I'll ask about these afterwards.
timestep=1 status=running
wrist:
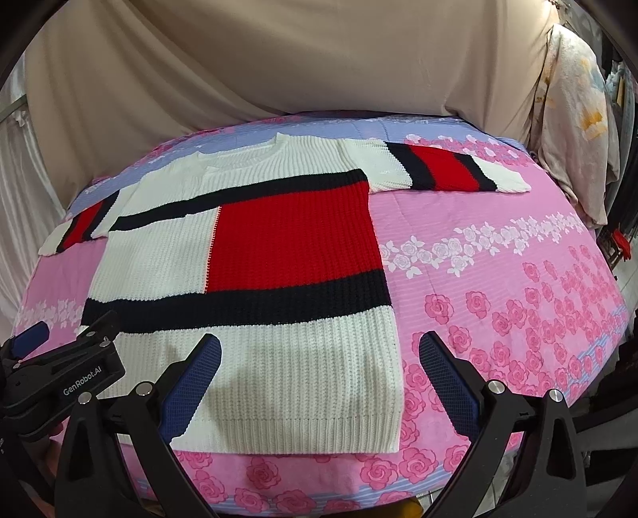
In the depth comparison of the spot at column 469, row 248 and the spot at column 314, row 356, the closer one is the spot at column 314, row 356.
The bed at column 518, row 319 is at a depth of 23.2 cm.
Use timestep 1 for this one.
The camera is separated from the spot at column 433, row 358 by 9.6 cm.
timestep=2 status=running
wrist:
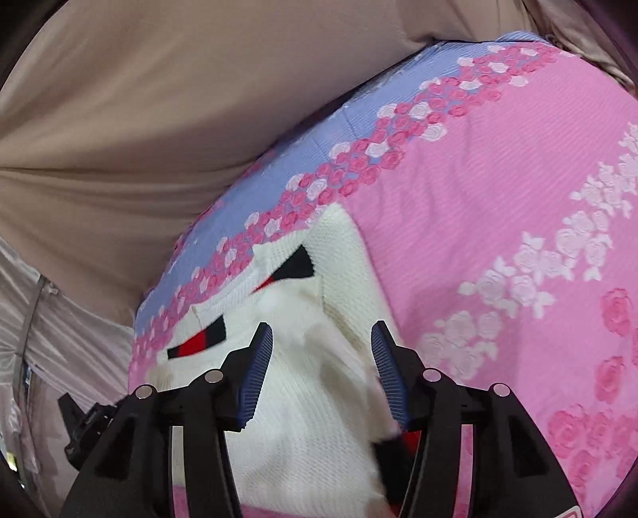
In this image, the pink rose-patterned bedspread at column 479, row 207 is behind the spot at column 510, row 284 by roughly 3.9 cm.
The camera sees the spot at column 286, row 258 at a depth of 28.4 cm.
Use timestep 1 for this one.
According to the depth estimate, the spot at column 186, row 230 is 32.3 cm from the camera.
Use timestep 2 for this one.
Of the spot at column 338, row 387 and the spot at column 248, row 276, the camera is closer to the spot at column 338, row 387.
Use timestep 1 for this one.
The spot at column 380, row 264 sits 27.5 cm from the camera.
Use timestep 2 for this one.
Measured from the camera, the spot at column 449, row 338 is 16.4 cm away.
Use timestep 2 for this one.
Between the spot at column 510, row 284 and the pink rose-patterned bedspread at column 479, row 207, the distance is 7.8 cm.
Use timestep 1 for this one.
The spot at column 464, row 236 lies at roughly 31.1 cm from the camera.
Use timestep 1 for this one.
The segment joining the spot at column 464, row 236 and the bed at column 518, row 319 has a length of 14.3 cm.
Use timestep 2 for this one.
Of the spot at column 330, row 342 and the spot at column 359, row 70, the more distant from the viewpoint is the spot at column 359, row 70.
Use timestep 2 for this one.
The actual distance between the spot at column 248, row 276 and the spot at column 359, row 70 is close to 42.4 cm.
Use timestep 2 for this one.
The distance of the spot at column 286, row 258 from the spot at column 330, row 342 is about 12.7 cm.
